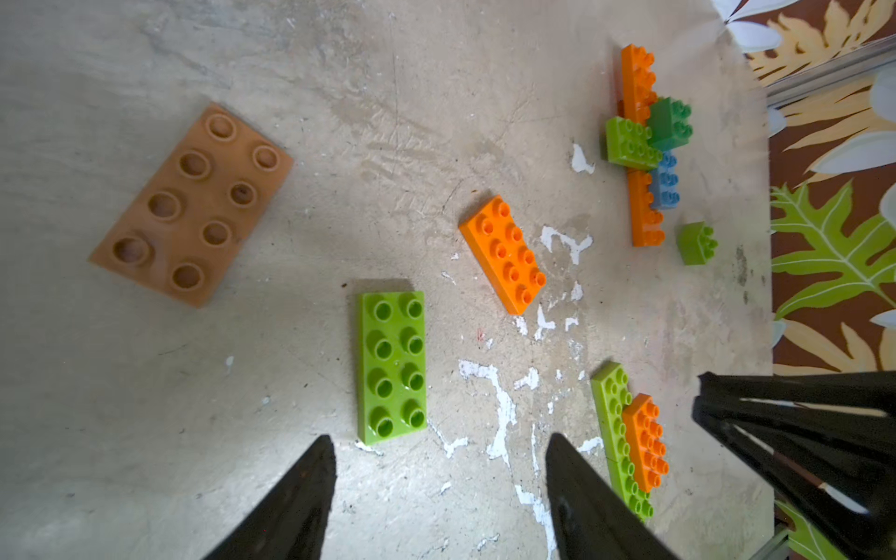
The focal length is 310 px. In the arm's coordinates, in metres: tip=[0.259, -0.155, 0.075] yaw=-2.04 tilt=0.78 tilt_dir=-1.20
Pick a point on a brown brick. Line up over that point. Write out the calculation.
Brown brick: at (192, 204)
Going straight down, the gripper lands at: (377, 405)
Gap right in the image ≈ -0.068 m
Gap up in the image ≈ 0.075 m
Image right, in the arm's axes = (cos(yaw), sin(yaw)) = (cos(-2.04), sin(-2.04)) = (-0.452, -0.892)
Image up, in the arm's axes = (-sin(yaw), cos(yaw)) = (0.892, -0.452)
Move = gap right × image right + gap up × image up = -0.068 × (-0.452, -0.892) + 0.075 × (0.892, -0.452) = (0.098, 0.027) m
New position = tip + move = (0.259, -0.155) + (0.098, 0.027) = (0.357, -0.128) m
Length of the move = √(0.098² + 0.027²) = 0.102 m
Lined up to begin with (within 0.02 m)? 0.102 ≥ 0.02, so no
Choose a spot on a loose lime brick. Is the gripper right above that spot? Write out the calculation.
Loose lime brick: at (393, 365)
Going straight down, the gripper lands at: (377, 405)
Gap right in the image ≈ 0.008 m
Gap up in the image ≈ 0.016 m
Image right, in the arm's axes = (cos(yaw), sin(yaw)) = (cos(-2.04), sin(-2.04)) = (-0.452, -0.892)
Image up, in the arm's axes = (-sin(yaw), cos(yaw)) = (0.892, -0.452)
Move = gap right × image right + gap up × image up = 0.008 × (-0.452, -0.892) + 0.016 × (0.892, -0.452) = (0.011, -0.014) m
New position = tip + move = (0.259, -0.155) + (0.011, -0.014) = (0.270, -0.169) m
Length of the move = √(0.011² + (-0.014)²) = 0.018 m
Lined up (within 0.02 m)? 0.018 < 0.02, so yes
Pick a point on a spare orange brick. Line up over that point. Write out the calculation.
Spare orange brick: at (505, 255)
Going straight down, the gripper lands at: (377, 405)
Gap right in the image ≈ 0.074 m
Gap up in the image ≈ 0.068 m
Image right, in the arm's axes = (cos(yaw), sin(yaw)) = (cos(-2.04), sin(-2.04)) = (-0.452, -0.892)
Image up, in the arm's axes = (-sin(yaw), cos(yaw)) = (0.892, -0.452)
Move = gap right × image right + gap up × image up = 0.074 × (-0.452, -0.892) + 0.068 × (0.892, -0.452) = (0.027, -0.097) m
New position = tip + move = (0.259, -0.155) + (0.027, -0.097) = (0.286, -0.252) m
Length of the move = √(0.027² + (-0.097)²) = 0.101 m
Lined up to begin with (within 0.02 m)? 0.101 ≥ 0.02, so no
